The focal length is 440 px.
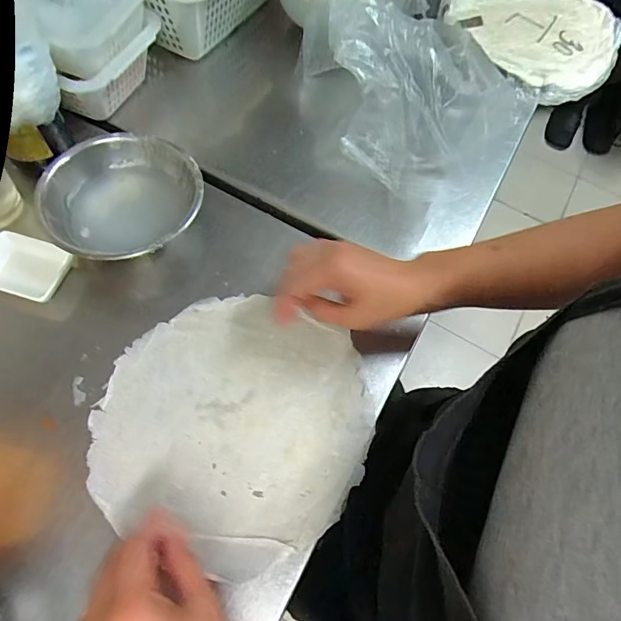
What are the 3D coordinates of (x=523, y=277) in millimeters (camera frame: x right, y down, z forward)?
(177, -27, 365)

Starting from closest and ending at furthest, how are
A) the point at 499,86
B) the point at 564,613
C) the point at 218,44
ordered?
1. the point at 564,613
2. the point at 499,86
3. the point at 218,44

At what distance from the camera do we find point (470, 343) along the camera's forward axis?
2.531 ft

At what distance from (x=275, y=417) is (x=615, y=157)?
2081 millimetres

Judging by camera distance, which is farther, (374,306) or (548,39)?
(548,39)

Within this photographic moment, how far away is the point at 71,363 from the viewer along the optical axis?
40.7cm

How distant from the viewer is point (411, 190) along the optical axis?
0.52 meters

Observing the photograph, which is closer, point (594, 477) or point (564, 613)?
point (564, 613)

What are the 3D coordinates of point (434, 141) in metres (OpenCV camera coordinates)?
(0.146, -0.199, 0.515)

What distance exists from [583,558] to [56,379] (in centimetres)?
41.1

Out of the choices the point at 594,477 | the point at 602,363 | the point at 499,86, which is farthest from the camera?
the point at 499,86

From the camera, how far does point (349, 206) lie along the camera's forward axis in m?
0.52

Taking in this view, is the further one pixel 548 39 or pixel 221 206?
pixel 548 39

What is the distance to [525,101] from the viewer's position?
0.61 m

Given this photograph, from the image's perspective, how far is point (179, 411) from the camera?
1.284 ft

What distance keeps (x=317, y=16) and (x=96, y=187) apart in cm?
35.2

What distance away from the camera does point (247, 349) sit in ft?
1.38

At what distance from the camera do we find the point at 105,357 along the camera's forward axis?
40.9 centimetres

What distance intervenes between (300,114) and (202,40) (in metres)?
0.16

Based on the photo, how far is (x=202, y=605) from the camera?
0.867 ft

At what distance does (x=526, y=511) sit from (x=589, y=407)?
53 mm

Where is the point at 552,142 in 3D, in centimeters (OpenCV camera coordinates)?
(101.4, -70.5, 183.1)

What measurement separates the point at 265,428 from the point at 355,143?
351 mm
